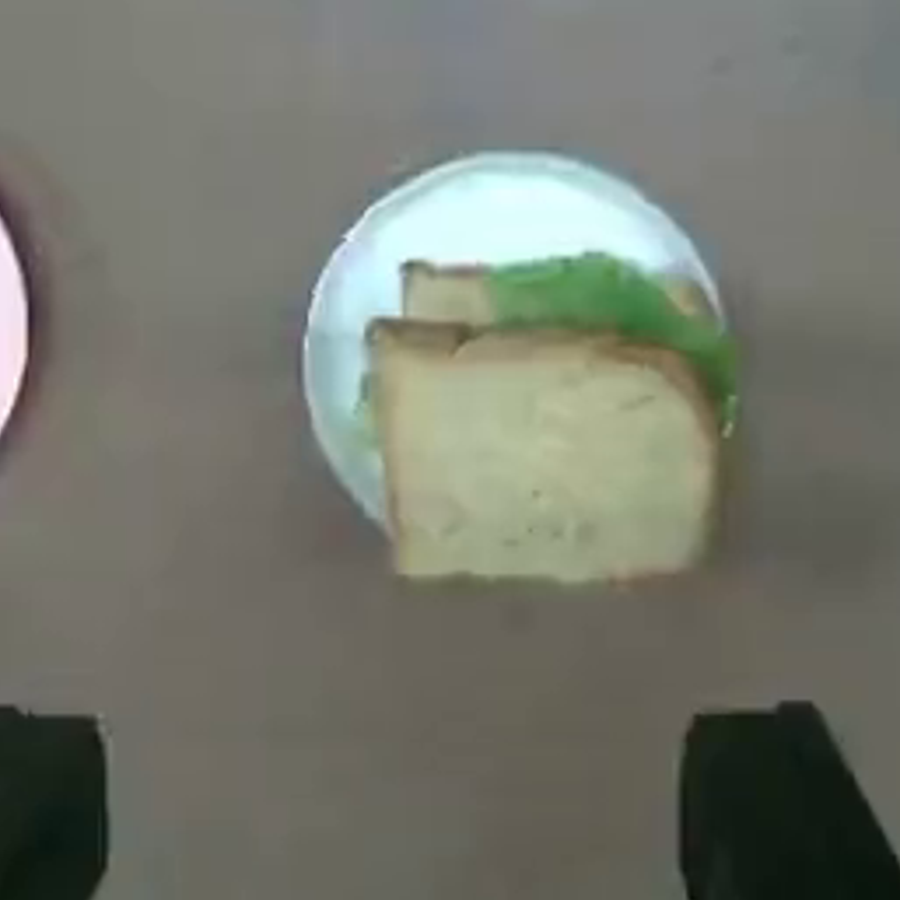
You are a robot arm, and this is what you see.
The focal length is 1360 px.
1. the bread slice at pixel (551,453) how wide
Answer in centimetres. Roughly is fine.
Around 14 centimetres
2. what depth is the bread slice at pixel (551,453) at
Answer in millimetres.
Around 541 millimetres
